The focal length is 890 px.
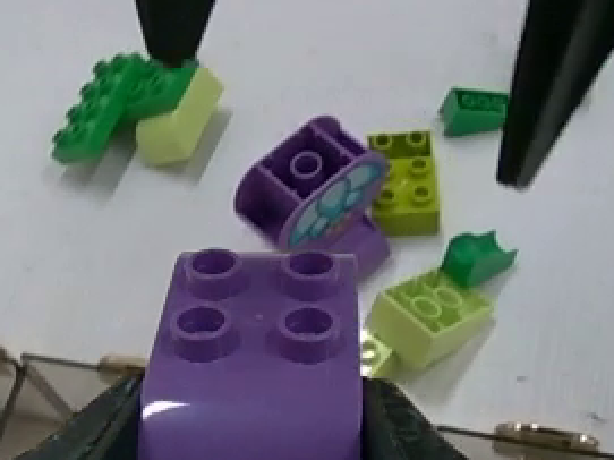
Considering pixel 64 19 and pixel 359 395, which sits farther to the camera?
pixel 64 19

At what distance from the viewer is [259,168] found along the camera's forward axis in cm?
37.6

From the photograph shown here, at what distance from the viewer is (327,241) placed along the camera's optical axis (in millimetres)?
396

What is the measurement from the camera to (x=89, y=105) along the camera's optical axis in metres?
0.455

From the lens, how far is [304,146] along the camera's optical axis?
0.392 meters

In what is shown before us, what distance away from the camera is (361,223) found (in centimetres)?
40.6

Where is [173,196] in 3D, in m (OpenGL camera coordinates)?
(-0.068, 0.017, -0.450)

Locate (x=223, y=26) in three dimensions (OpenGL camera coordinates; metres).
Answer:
(-0.048, 0.115, -0.512)

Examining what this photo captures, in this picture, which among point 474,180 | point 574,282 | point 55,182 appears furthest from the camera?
point 55,182

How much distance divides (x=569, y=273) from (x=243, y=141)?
0.176 metres

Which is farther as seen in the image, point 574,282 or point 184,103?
point 184,103

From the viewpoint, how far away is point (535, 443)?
31.6 centimetres

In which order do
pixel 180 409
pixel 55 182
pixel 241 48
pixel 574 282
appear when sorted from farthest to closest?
pixel 241 48, pixel 55 182, pixel 574 282, pixel 180 409

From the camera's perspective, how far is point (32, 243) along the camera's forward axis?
44.4 cm

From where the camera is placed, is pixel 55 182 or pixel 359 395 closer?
pixel 359 395

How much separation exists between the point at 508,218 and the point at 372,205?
66mm

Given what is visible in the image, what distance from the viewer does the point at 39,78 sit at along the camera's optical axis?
1.663 feet

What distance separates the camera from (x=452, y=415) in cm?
37.0

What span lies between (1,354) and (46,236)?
96mm

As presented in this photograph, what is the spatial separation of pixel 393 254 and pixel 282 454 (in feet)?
0.993

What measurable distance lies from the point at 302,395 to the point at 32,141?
15.53 inches

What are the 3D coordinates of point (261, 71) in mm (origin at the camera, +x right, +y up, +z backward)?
(-25, 85, -489)

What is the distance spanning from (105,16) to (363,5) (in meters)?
0.151
